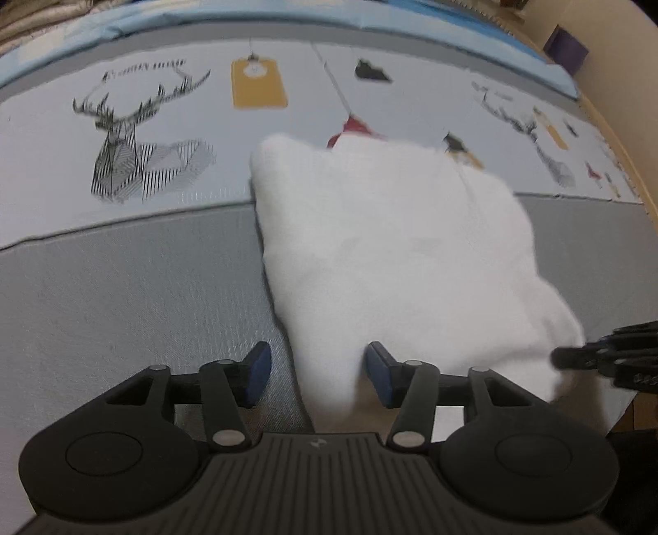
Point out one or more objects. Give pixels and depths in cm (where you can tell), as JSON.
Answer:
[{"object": "light blue cover", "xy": [203, 10]}, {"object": "folded white garment", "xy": [394, 246], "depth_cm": 18.8}, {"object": "sheet", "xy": [123, 288], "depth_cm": 18.7}]

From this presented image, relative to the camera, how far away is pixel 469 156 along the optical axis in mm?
330

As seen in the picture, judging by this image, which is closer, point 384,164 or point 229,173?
point 384,164

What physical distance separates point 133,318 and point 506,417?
0.701 feet

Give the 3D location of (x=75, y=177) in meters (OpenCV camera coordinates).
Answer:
(-0.234, -0.093, 0.210)

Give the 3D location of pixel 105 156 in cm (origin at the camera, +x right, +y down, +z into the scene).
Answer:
(-20.9, -11.4, 22.5)

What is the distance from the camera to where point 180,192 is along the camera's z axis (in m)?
0.227

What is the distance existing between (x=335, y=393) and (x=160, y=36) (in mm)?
544

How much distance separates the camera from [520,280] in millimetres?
198

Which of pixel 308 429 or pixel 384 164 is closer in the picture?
pixel 308 429

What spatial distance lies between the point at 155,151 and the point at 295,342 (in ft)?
0.727

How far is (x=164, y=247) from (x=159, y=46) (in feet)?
1.178

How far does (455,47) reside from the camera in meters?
0.504

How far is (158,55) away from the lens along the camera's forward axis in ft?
0.989

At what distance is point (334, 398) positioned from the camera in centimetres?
14.5

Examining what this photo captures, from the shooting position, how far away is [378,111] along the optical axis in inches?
12.77

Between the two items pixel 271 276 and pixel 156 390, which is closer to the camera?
pixel 156 390

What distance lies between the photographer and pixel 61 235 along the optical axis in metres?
0.188
